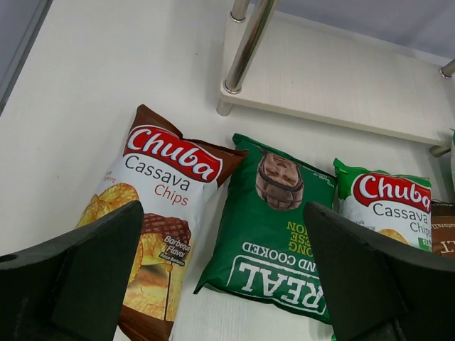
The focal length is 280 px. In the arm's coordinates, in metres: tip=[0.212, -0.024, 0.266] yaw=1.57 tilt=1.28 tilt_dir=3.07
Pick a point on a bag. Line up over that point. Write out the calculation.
Bag: at (261, 262)
Where the gripper would land: (187, 253)
Gap right in the image ≈ 0.090 m
Gap up in the image ≈ -0.008 m
Image right, in the arm's axes = (cos(yaw), sin(yaw)) = (cos(1.57), sin(1.57)) = (0.001, 1.000)
Image up, in the arm's axes = (-sin(yaw), cos(yaw)) = (-1.000, 0.001)
Move = gap right · image right + gap up · image up = 0.090 · (0.001, 1.000) + (-0.008) · (-1.000, 0.001) = (0.008, 0.090) m
Target = tip + move = (0.212, -0.024) + (0.008, 0.090) = (0.220, 0.066) m
Distance to move = √(0.008² + 0.090²) = 0.090 m
Lined up to begin with (within 0.02 m)? 0.090 ≥ 0.02, so no
